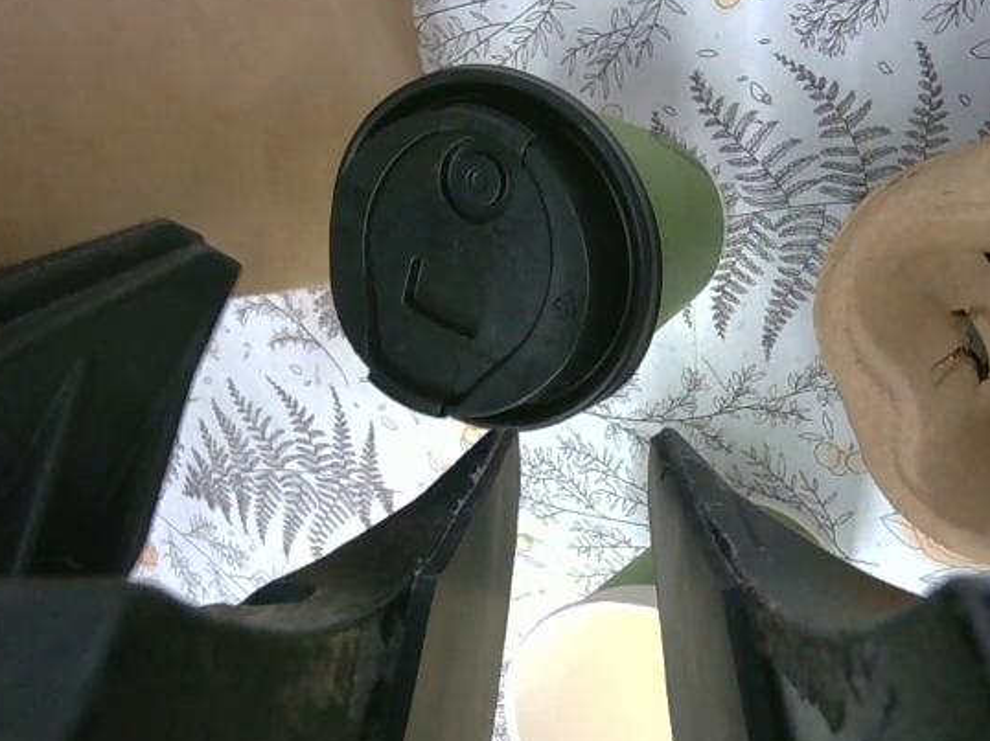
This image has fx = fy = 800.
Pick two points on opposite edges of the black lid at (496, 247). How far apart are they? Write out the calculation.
Actual size ≈ 8.1 cm
Endpoints: (332, 247), (659, 247)
Apparent size = 659 − 332 = 327 px
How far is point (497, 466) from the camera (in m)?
0.122
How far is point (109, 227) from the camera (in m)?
0.210
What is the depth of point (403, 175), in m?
0.184
